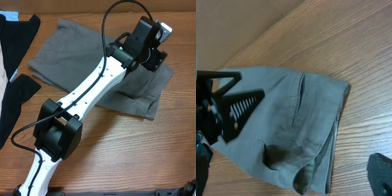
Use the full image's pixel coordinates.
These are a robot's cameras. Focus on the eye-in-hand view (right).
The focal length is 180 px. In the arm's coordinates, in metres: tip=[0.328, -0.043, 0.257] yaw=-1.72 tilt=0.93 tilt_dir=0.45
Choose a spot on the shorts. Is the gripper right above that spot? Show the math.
Shorts: pixel (294, 120)
Where the gripper would land: (383, 154)
Error right in the image: about -0.179 m
Error up in the image: about 0.075 m
Image right, in the arm's axes = (cos(yaw), sin(yaw)) = (cos(-1.72), sin(-1.72)) = (-0.149, -0.989)
Image up, in the arm's axes = (-sin(yaw), cos(yaw)) = (0.989, -0.149)
Move = error right * image right + error up * image up = -0.179 * (-0.149, -0.989) + 0.075 * (0.989, -0.149) = (0.101, 0.166) m
Target = tip + move = (0.328, -0.043) + (0.101, 0.166) = (0.429, 0.123) m
Distance to move = sqrt(0.101^2 + 0.166^2) = 0.194 m
Lined up (within 0.02 m)? 0.194 >= 0.02, so no
